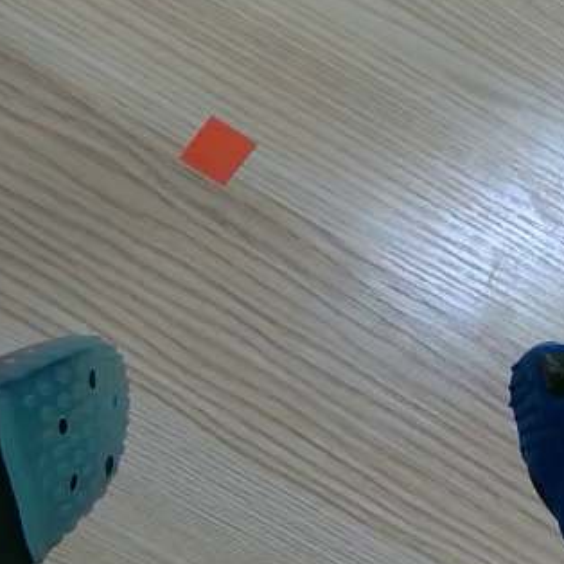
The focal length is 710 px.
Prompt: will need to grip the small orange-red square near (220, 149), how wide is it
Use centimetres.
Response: 1.9 centimetres

